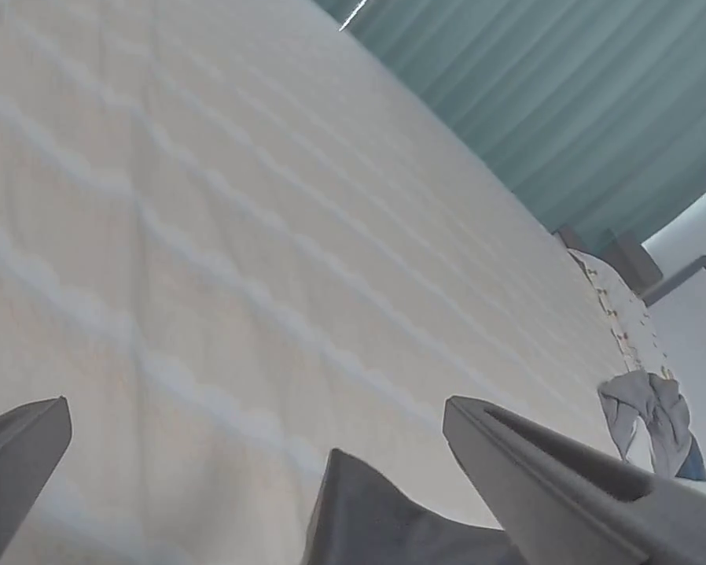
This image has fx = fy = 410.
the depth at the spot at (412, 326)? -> 37.0 centimetres
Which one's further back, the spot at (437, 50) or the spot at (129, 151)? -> The spot at (437, 50)
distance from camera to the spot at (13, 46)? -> 17.7 centimetres
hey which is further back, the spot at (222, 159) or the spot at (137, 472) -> The spot at (222, 159)
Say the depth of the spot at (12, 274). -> 13.5 centimetres
